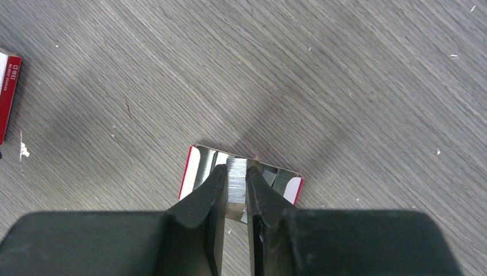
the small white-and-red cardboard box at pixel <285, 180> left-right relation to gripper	Right
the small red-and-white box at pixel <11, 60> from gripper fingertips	170 mm
